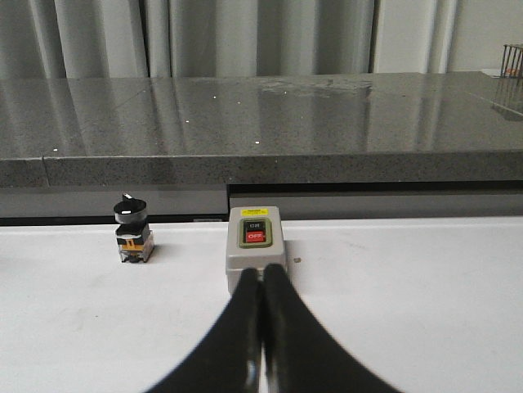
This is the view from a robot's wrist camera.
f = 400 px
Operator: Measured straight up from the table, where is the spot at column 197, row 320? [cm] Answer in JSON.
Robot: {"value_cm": 0.0}
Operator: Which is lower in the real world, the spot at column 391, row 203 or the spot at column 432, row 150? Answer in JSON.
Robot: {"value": "spot at column 391, row 203"}
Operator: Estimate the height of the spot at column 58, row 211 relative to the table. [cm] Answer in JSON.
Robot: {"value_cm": 1.6}
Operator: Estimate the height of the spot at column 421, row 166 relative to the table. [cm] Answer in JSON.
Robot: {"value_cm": 7.7}
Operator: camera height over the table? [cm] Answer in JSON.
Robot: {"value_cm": 26.6}
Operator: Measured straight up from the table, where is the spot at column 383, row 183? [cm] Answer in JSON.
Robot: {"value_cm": 4.7}
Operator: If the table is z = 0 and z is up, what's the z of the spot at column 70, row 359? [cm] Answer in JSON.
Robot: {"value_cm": 0.0}
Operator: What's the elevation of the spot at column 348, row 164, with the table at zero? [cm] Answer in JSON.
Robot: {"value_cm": 8.1}
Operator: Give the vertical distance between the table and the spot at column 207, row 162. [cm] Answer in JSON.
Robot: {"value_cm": 8.7}
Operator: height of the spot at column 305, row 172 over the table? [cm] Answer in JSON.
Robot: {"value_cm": 7.1}
